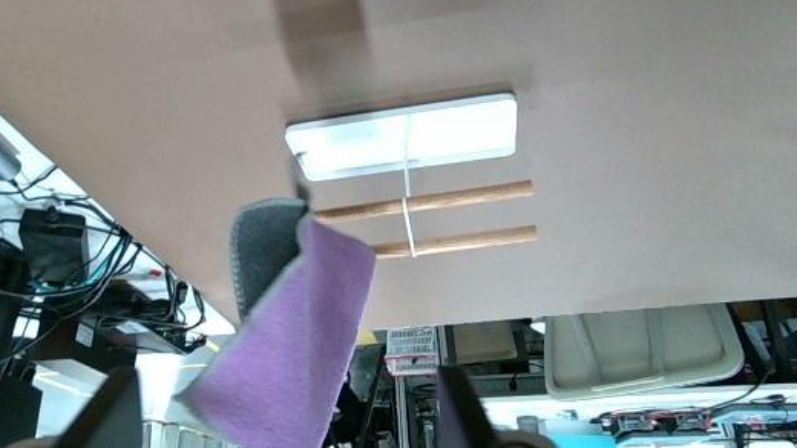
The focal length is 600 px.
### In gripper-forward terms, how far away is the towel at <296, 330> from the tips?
0.140m

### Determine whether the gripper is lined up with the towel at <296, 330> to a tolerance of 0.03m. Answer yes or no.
No

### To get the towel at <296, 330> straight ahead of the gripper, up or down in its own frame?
Down

